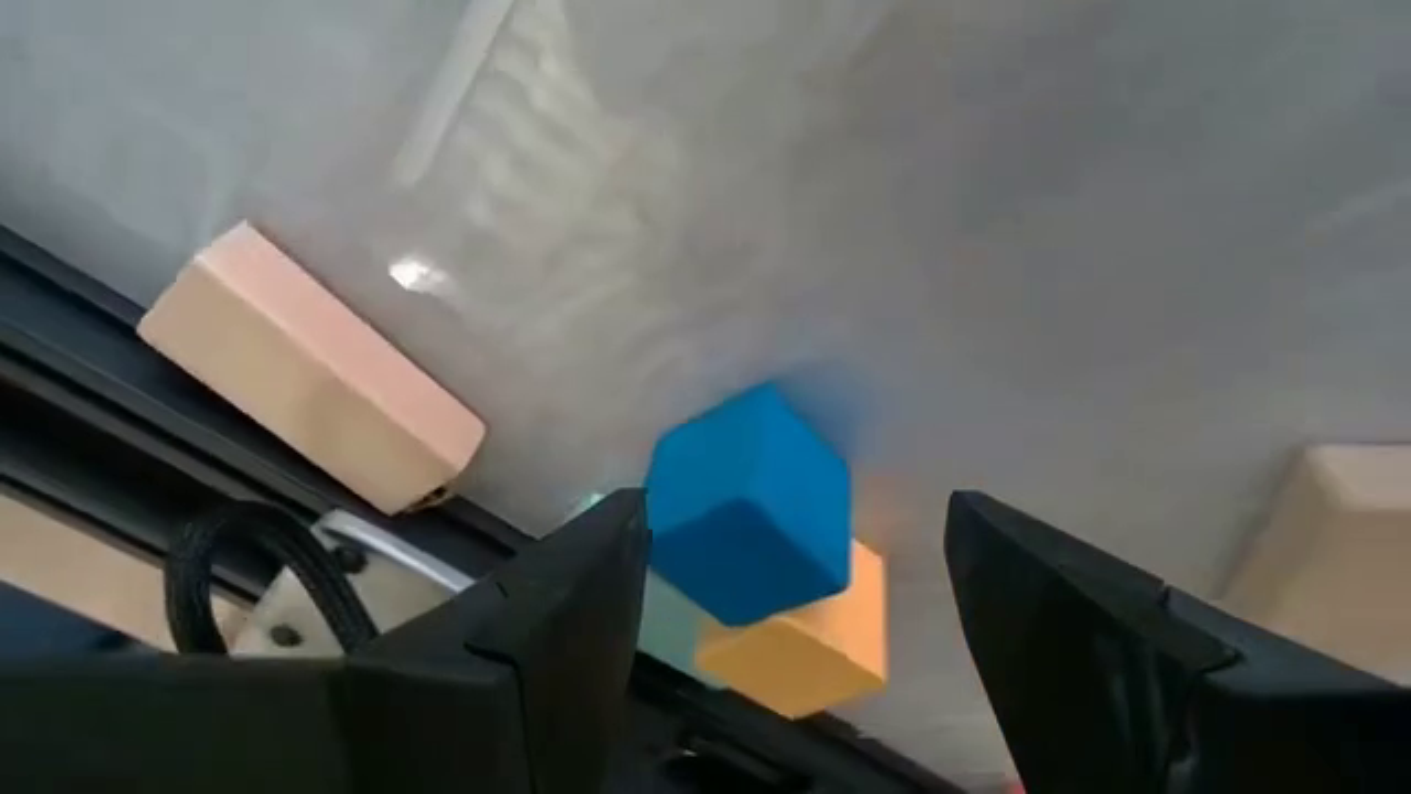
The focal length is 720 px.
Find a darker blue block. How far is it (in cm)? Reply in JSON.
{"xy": [746, 477], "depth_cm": 11.9}
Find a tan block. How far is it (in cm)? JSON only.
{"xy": [801, 660], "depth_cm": 14.3}
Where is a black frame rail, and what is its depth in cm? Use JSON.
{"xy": [128, 451], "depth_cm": 15.9}
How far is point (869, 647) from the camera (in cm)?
14.6
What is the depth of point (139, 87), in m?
0.118
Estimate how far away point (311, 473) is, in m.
0.157
